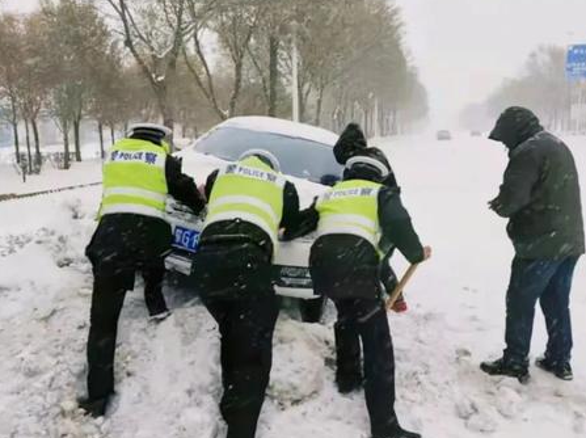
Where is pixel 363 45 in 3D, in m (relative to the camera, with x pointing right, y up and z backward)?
(4.32, 10.65, -34.41)

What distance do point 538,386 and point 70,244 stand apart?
446 cm

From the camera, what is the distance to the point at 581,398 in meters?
3.97

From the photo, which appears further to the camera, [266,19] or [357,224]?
[266,19]

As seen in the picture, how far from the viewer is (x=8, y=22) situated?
26.0 m

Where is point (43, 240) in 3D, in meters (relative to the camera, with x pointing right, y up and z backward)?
(-2.58, -0.22, -5.49)

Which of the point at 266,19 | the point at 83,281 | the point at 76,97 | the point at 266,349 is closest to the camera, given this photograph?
the point at 266,349

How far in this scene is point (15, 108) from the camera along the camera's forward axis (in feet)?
85.2

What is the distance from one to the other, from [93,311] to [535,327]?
160 inches

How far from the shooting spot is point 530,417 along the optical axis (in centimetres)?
370

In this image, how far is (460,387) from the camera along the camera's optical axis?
403 cm

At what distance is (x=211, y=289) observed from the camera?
10.4 ft

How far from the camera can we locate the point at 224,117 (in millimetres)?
20016

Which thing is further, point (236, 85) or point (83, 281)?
point (236, 85)

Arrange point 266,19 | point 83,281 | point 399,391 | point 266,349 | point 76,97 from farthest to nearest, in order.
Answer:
point 76,97, point 266,19, point 83,281, point 399,391, point 266,349

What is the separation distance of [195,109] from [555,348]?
37.4 metres

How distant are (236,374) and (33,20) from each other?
30.1 meters

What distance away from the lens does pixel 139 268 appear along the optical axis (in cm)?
382

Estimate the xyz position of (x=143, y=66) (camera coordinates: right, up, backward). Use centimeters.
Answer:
(-461, 468, -1684)

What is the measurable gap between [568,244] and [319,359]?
6.70 feet

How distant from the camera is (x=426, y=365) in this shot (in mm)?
4297

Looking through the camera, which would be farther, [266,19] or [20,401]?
[266,19]

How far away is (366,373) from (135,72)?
3400cm
